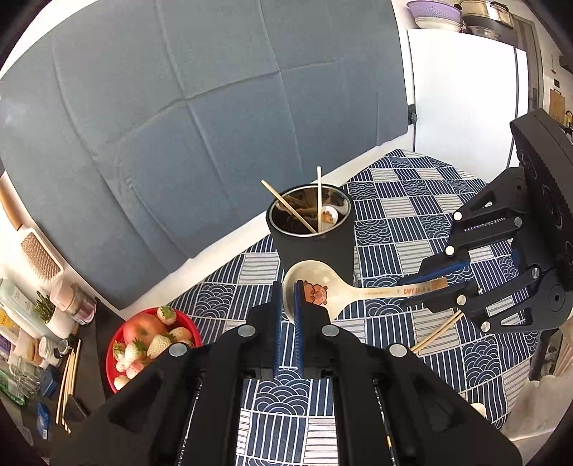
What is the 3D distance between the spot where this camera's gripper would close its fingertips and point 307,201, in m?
0.197

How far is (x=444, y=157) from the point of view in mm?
743

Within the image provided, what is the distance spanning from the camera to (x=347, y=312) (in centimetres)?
31.6

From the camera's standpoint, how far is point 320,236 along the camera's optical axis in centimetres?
22.5

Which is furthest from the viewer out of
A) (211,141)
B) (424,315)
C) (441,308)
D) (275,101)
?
(275,101)

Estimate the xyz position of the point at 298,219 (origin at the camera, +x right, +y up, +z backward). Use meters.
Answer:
(0.018, 0.019, -0.310)

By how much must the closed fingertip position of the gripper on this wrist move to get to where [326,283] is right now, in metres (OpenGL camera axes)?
(0.026, 0.003, -0.005)

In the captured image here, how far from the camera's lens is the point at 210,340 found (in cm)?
32.2

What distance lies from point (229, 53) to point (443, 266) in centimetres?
45.7

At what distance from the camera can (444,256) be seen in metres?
0.131

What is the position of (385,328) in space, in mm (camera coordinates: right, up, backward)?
(146, -140, -280)

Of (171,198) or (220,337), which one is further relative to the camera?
(171,198)

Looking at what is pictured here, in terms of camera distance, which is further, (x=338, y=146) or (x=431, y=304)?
(x=338, y=146)

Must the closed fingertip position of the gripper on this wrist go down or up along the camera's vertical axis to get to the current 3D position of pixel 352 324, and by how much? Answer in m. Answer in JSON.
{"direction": "down", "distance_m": 0.102}

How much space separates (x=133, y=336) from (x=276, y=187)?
1.430ft

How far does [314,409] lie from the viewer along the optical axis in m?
0.217

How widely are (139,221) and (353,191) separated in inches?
19.37

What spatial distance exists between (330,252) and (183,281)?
1.116 ft

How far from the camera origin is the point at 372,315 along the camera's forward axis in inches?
11.88

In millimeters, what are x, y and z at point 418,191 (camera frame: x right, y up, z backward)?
(342, 106, -488)

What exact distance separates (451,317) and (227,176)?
19.16 inches

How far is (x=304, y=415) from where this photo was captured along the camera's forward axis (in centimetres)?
21.3

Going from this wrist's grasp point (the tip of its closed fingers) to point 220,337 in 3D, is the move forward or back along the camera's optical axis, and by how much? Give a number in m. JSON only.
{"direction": "back", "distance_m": 0.055}

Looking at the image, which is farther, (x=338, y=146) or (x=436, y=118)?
(x=436, y=118)

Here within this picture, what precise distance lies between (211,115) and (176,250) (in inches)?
11.35

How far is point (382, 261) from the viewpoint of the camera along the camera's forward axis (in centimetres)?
36.9

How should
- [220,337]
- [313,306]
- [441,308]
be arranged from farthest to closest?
[441,308]
[313,306]
[220,337]
